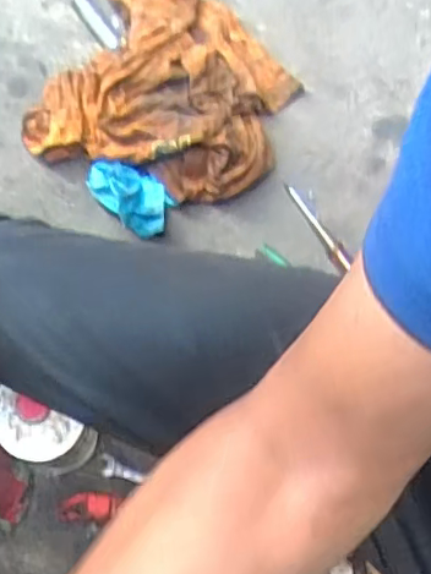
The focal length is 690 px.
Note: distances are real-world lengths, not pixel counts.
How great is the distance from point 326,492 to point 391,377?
0.07 metres

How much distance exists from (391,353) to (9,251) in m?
0.23

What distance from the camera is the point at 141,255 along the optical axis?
0.44 metres

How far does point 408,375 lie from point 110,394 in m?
0.20

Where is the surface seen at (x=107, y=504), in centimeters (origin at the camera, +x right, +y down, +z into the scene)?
(-11.8, 23.8, 74.4)

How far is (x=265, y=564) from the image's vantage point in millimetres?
300

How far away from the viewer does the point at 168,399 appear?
41.0cm

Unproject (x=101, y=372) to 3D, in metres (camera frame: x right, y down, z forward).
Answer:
(-0.067, 0.051, 0.402)

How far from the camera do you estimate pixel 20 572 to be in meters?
0.73

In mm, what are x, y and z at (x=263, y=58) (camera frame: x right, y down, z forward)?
(62, -303, 938)

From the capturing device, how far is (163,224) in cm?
82.9

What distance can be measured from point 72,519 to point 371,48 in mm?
720

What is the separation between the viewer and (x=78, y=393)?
16.23 inches

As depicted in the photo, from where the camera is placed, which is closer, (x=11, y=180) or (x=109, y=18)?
(x=11, y=180)

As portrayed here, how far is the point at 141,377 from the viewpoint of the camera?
15.94 inches

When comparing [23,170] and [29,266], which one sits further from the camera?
[23,170]

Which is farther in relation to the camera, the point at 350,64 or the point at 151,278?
the point at 350,64

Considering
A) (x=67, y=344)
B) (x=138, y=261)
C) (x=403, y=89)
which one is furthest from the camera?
(x=403, y=89)

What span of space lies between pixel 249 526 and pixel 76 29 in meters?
0.79

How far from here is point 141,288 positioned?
42.0 centimetres

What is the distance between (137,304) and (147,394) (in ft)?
0.18

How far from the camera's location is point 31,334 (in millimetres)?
387

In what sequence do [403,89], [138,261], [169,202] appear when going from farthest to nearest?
[403,89], [169,202], [138,261]
